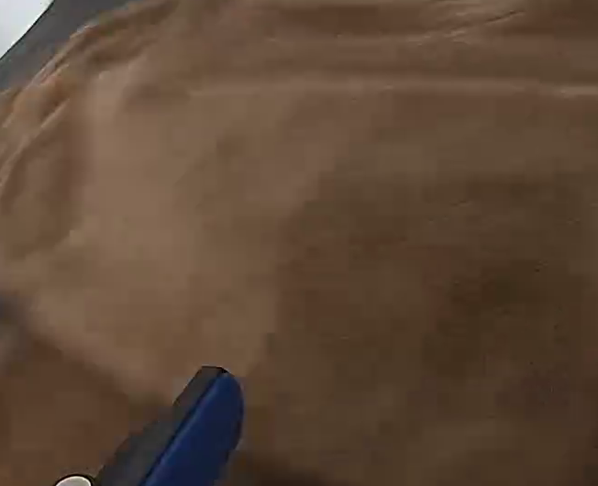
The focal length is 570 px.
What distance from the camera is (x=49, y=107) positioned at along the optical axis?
29.1 centimetres

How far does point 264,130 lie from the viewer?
0.21 metres

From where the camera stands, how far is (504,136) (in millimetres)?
172

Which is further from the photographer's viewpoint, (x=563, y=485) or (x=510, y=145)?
(x=510, y=145)

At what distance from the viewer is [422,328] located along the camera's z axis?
14.5cm

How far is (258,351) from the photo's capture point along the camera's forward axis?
0.521ft

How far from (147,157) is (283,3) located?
0.11 metres

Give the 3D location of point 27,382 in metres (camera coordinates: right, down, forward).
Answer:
(-0.101, 0.050, 0.185)

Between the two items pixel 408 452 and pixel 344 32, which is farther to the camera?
pixel 344 32

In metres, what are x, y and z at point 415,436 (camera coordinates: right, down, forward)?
(0.026, 0.047, 0.129)

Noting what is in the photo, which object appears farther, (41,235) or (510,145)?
(41,235)

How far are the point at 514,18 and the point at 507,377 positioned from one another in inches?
6.12

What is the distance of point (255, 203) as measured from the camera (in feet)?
0.63

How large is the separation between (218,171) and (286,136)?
28 millimetres

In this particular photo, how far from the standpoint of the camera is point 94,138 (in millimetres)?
249

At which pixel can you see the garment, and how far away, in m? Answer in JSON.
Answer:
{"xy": [482, 212], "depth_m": 0.159}

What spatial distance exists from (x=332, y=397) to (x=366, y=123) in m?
0.10

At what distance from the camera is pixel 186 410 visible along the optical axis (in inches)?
3.85
